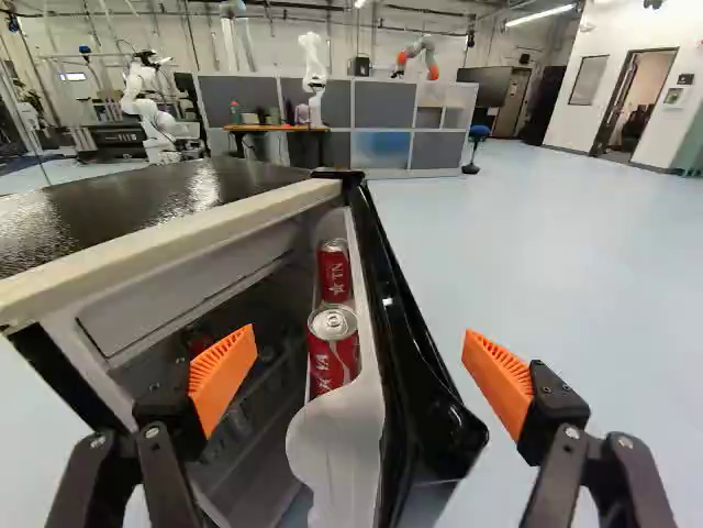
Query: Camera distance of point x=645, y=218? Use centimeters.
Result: Around 277.7 centimeters
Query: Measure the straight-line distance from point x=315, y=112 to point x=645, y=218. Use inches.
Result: Around 147.9 inches
